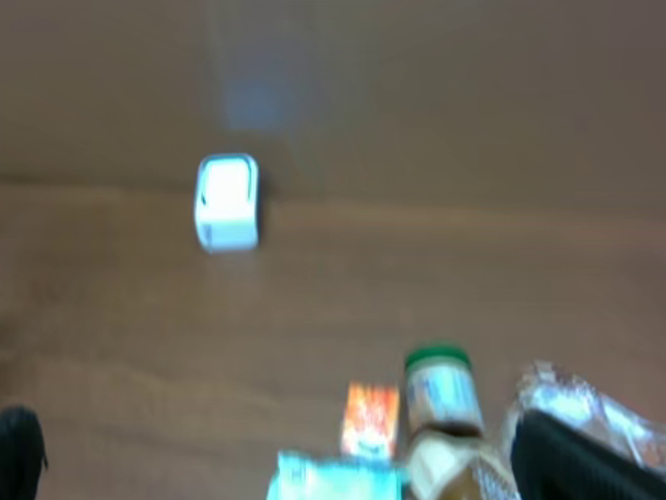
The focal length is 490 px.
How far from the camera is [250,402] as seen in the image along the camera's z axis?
531 mm

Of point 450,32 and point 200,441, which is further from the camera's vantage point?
point 450,32

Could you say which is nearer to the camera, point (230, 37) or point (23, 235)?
point (230, 37)

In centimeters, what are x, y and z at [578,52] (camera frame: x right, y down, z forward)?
(28.6, -23.2, 60.8)

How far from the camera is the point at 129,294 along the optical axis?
0.667 metres

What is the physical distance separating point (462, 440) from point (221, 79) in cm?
57.2

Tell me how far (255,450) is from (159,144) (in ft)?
1.800

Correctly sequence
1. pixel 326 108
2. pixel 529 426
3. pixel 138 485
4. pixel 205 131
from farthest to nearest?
pixel 205 131
pixel 326 108
pixel 138 485
pixel 529 426

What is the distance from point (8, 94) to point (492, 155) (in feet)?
2.673

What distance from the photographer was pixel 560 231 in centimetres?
72.0

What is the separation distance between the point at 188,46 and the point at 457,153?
416 mm

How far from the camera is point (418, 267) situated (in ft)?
2.230

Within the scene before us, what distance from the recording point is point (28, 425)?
8.5cm

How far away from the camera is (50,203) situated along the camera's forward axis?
0.860 m

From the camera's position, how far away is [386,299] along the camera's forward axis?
638 mm

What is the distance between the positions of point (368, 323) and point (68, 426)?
0.365m

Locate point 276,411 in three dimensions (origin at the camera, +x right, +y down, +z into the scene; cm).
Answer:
(-6.2, 17.3, 52.2)

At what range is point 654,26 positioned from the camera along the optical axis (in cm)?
57.7

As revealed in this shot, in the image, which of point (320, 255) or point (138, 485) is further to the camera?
point (320, 255)

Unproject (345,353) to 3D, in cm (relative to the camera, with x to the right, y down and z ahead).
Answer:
(1.3, 12.1, 57.6)

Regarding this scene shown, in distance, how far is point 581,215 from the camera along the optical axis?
740 mm

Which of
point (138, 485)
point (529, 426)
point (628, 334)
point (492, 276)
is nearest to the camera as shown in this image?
point (529, 426)

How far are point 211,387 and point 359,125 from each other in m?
0.418
